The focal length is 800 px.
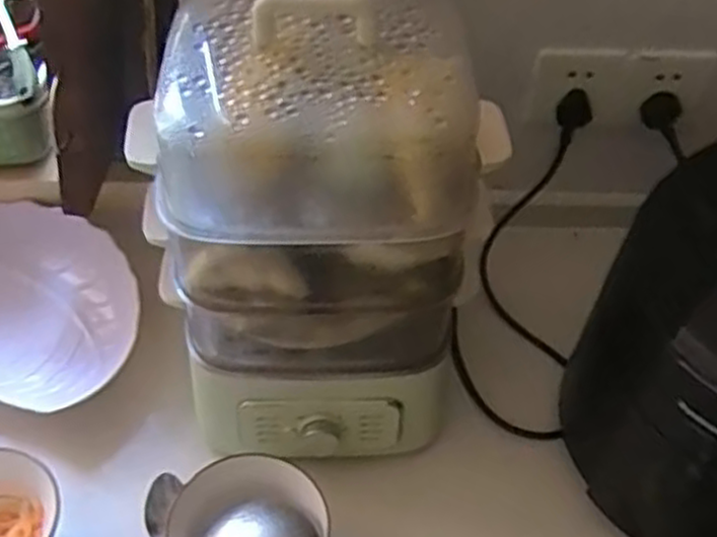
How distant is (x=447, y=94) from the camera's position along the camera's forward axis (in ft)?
1.663

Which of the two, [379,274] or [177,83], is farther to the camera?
[379,274]

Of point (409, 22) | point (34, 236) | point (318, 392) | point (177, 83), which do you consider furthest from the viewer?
point (34, 236)

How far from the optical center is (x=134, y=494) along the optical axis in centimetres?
66.8

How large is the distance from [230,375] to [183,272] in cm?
10.1

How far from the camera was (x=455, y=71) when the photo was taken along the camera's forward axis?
20.51 inches

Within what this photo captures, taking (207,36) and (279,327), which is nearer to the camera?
(207,36)

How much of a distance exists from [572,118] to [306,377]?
384 mm

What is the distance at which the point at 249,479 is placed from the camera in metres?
0.614

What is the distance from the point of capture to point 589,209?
0.875 meters

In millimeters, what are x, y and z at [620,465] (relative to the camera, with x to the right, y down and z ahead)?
(192, 146, 585)

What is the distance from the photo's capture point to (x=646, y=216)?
0.624 meters

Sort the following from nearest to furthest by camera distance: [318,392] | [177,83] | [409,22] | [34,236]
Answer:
[177,83], [409,22], [318,392], [34,236]

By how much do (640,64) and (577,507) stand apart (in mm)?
412

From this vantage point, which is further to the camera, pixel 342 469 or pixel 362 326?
pixel 342 469

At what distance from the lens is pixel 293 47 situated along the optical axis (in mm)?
531

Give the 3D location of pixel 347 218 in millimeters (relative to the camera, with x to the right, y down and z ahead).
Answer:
(-8, -33, 533)

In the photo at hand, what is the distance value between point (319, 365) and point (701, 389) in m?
0.278

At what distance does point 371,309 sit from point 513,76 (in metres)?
0.301

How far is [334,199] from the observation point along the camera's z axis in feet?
1.698

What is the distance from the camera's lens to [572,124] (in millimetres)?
806

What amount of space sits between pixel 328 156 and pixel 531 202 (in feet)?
1.356

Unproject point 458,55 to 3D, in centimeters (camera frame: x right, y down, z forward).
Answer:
(6.7, -14.3, 54.5)
